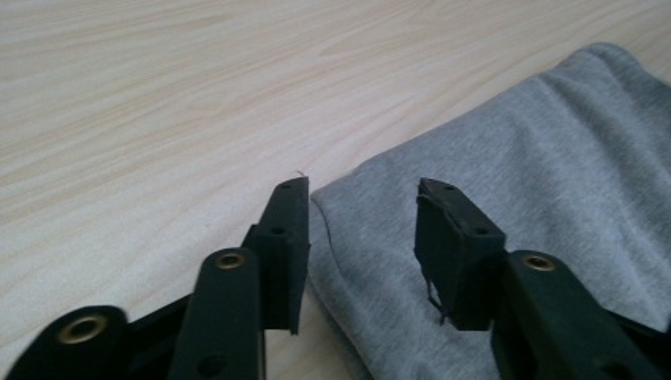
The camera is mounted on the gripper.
Find the distance between pixel (361, 125) and the camera.
a. 0.376 m
b. 0.189 m
b.
Which is the far one, pixel (537, 24) or pixel (516, 225)?
a. pixel (537, 24)
b. pixel (516, 225)
a.
Camera distance of pixel (380, 197)?
a. 1.295 m
b. 0.615 m
c. 0.292 m
d. 0.139 m
d.
